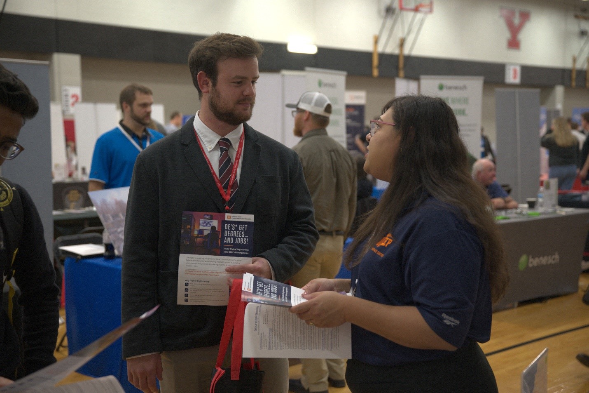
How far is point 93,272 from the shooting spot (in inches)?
124

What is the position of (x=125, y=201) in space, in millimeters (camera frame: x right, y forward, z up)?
(-894, 2914, -26)

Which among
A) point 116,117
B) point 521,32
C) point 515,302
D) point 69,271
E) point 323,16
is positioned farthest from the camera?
point 521,32

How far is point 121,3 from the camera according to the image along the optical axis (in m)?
10.2

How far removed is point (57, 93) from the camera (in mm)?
9672

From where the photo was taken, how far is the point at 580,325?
4.52 meters

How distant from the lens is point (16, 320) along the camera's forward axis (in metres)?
1.42

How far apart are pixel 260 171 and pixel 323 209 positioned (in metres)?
1.80

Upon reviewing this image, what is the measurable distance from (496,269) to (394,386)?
38 cm

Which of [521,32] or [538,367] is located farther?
[521,32]

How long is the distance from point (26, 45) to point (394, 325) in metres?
9.63

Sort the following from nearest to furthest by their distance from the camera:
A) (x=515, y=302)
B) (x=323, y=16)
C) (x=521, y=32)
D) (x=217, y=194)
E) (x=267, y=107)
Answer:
(x=217, y=194) → (x=515, y=302) → (x=267, y=107) → (x=323, y=16) → (x=521, y=32)

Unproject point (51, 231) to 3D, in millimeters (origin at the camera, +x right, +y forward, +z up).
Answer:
(-1940, 4402, -280)

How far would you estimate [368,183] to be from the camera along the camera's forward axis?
5.34m

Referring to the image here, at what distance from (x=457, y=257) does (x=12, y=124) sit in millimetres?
1059

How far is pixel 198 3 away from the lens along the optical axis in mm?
11102

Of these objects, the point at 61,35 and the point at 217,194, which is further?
the point at 61,35

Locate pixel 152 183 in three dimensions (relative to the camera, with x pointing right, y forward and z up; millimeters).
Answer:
(-414, 1607, 38)

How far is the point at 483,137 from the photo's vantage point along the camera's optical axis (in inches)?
418

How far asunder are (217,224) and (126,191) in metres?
1.49

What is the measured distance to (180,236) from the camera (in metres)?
1.59

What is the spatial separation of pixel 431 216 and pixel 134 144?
2.86 m

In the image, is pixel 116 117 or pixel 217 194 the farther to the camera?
pixel 116 117
